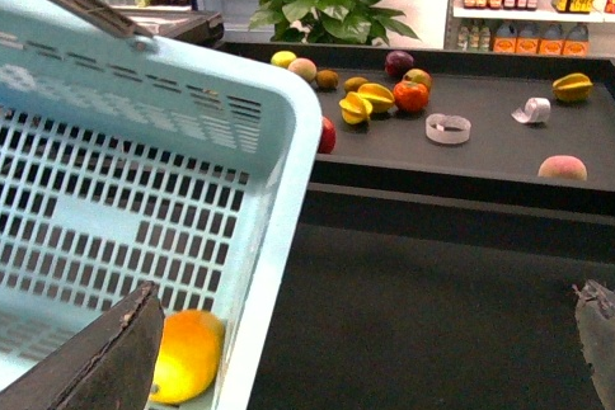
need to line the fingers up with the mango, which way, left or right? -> In the photo, the mango is found to the left of the gripper.
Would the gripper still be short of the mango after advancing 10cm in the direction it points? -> yes
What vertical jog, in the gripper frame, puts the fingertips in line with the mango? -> In the eye-in-hand camera, the up/down gap between the gripper's aim and the mango is 25.5cm down.
